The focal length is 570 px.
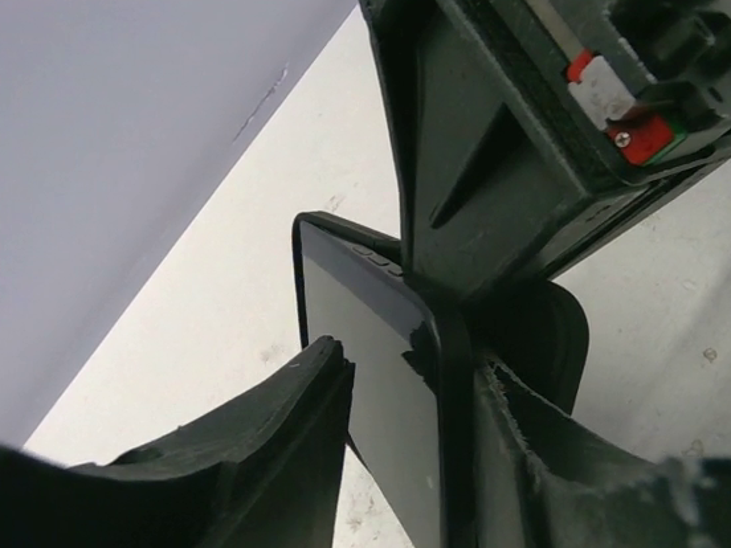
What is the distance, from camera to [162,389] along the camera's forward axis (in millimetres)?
485

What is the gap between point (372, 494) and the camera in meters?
0.29

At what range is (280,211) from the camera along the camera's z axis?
0.50 m

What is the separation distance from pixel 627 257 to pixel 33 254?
0.57m

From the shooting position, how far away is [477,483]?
0.383ft

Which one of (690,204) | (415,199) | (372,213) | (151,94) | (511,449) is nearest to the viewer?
(511,449)

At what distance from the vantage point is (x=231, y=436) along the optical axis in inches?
3.35

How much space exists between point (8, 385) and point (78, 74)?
1.101 ft

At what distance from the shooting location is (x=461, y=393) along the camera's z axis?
0.12m

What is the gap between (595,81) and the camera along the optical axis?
78mm

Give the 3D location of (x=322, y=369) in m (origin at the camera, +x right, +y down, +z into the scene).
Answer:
(-0.008, 0.020, 0.118)

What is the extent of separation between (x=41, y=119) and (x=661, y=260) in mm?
555

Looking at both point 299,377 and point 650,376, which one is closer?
point 299,377

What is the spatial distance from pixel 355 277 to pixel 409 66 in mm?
64

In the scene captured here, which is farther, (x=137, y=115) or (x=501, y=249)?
(x=137, y=115)

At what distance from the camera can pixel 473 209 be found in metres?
0.12

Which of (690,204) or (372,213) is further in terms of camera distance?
(372,213)

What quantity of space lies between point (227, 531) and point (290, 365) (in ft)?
0.19

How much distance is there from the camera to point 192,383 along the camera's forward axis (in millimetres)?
458

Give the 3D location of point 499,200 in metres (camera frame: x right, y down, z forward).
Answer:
(0.028, -0.015, 0.116)

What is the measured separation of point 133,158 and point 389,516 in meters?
0.48

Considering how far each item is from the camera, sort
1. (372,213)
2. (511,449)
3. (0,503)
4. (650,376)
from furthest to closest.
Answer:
(372,213) > (650,376) > (511,449) > (0,503)

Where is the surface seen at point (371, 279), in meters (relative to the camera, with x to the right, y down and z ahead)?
(0.002, 0.002, 0.158)
